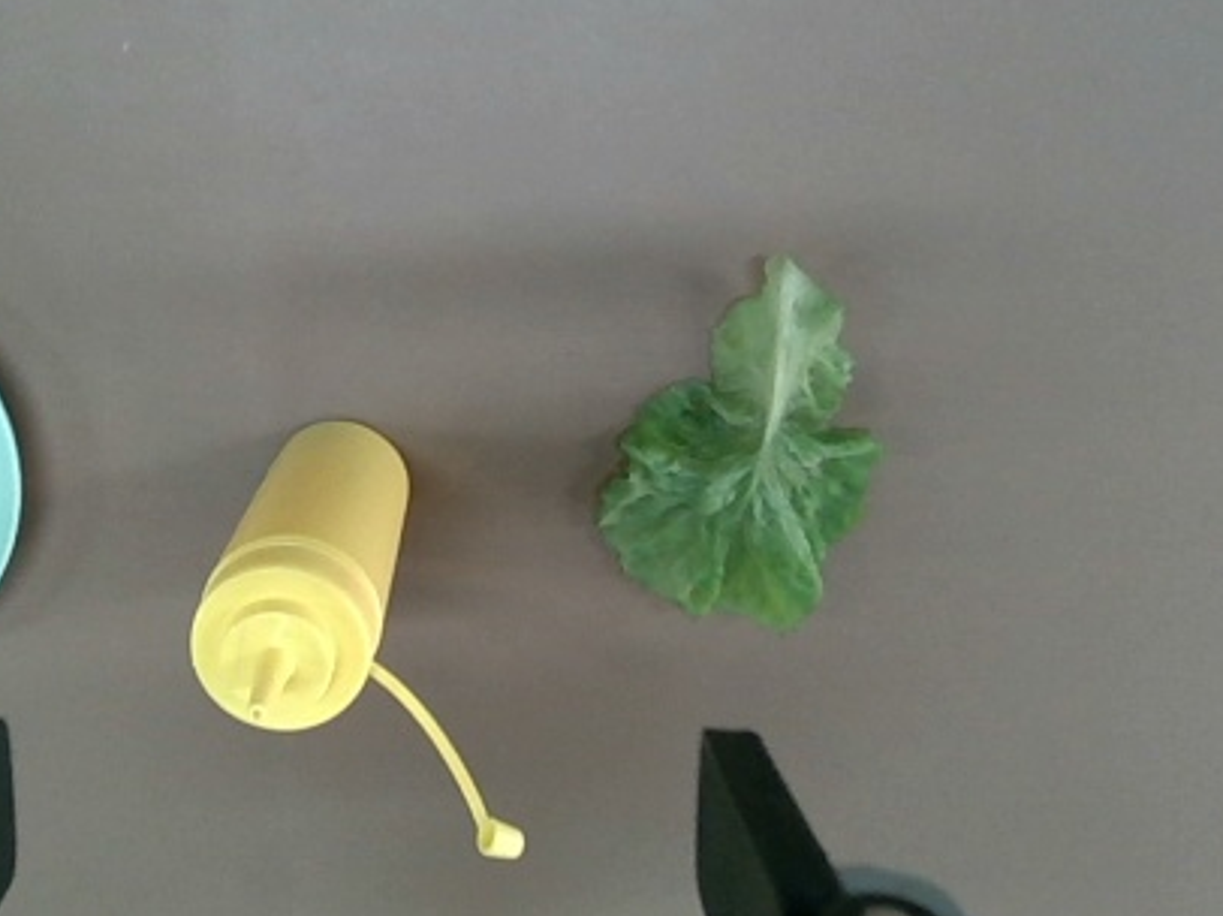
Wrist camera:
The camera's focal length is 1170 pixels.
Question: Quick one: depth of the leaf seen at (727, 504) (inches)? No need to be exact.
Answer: about 21 inches

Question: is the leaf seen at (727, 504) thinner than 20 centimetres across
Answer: yes

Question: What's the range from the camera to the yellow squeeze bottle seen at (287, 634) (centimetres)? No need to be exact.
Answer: about 38 centimetres

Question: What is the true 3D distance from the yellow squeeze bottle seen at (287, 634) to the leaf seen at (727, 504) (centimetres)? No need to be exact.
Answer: about 23 centimetres

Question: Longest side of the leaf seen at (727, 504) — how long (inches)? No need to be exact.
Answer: about 6 inches

